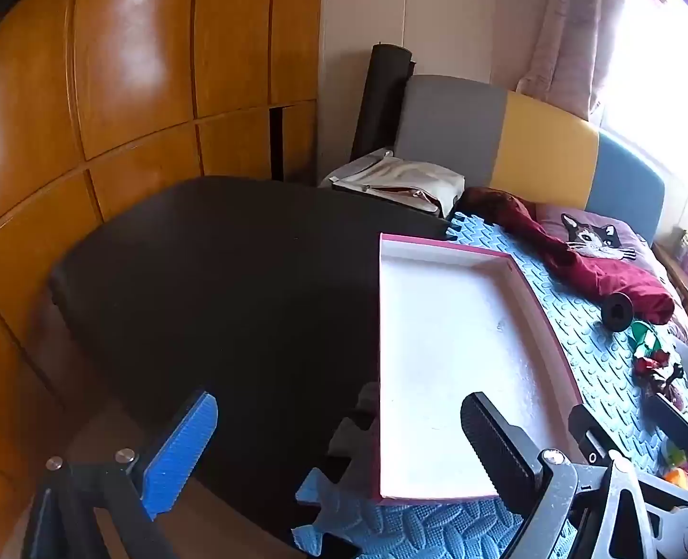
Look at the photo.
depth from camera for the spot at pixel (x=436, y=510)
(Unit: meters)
About 0.144 meters
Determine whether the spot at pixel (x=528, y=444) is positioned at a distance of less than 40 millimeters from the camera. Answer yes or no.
No
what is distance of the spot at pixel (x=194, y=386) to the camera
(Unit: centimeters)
About 22.4 centimeters
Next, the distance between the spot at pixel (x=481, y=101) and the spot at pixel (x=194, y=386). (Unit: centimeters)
About 112.3 centimeters
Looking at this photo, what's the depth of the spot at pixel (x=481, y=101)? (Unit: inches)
About 32.0 inches
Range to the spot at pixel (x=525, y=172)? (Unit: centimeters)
About 82.3 centimeters
